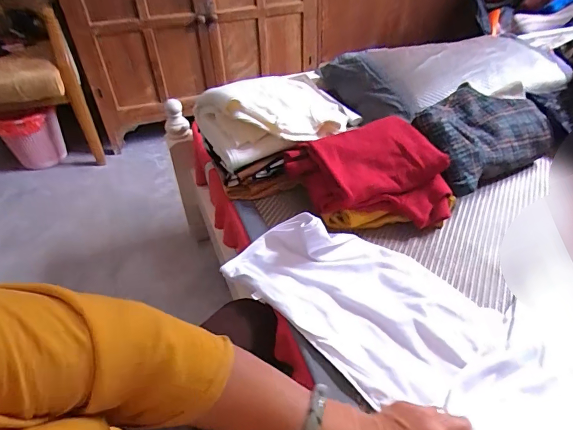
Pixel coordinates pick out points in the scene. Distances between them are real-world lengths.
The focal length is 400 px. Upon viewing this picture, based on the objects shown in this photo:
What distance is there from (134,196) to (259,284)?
1.013 m

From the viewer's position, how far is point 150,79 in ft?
4.624

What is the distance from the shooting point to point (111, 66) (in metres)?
1.339

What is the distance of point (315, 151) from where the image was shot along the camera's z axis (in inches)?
27.86

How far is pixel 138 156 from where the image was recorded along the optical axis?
65.01 inches

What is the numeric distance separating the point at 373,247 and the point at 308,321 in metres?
0.188

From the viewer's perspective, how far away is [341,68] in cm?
106.8

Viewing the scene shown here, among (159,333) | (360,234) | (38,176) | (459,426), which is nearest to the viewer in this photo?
(159,333)

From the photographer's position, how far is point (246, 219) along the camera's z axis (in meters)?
0.790

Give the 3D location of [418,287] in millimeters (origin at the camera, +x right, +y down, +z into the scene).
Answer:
(198, 110, 586)

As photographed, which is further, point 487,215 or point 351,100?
point 351,100

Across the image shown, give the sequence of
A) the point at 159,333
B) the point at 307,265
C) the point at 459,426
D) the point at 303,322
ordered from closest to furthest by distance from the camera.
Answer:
1. the point at 159,333
2. the point at 459,426
3. the point at 303,322
4. the point at 307,265

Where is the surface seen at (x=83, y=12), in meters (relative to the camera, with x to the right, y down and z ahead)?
(-0.554, -0.555, 1.118)

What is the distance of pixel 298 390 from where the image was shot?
1.162 ft

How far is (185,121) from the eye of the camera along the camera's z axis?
3.355ft

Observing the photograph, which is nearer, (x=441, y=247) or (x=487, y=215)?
(x=441, y=247)

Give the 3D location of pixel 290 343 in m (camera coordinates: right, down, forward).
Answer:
(0.006, 0.181, 0.554)

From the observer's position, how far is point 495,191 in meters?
0.797

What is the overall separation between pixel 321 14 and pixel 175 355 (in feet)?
5.641

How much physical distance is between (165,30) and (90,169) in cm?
58.1

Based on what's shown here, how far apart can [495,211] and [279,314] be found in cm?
48.5

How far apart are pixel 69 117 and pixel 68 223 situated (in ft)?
1.202

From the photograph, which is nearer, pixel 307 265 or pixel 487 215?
pixel 307 265
